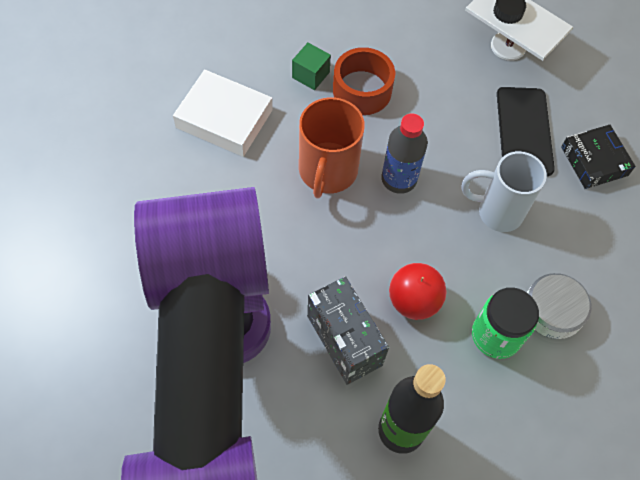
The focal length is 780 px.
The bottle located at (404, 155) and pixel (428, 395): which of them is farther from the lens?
the bottle located at (404, 155)
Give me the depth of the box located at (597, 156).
45.2 inches
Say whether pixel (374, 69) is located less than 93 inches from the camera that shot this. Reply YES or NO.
YES
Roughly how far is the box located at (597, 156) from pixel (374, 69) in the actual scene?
14.3 inches
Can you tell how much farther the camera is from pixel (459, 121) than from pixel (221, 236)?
25.6 inches
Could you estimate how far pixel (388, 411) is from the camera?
34.9 inches
